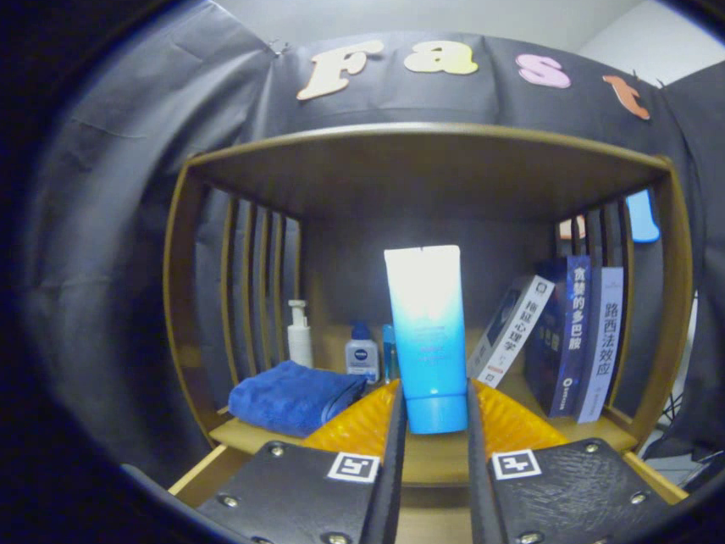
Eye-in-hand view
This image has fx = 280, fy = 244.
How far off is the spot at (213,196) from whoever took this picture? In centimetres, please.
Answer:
The spot at (213,196) sits 68.1 cm from the camera.
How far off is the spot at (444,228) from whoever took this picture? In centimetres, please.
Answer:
The spot at (444,228) sits 53.4 cm from the camera.
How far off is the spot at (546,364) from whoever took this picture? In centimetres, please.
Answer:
The spot at (546,364) sits 32.4 cm from the camera.
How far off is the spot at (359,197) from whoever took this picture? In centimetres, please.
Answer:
The spot at (359,197) sits 41.0 cm from the camera.
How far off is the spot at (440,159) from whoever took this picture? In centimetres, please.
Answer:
The spot at (440,159) sits 25.6 cm from the camera.
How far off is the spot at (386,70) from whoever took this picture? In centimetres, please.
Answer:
The spot at (386,70) sits 65.0 cm from the camera.
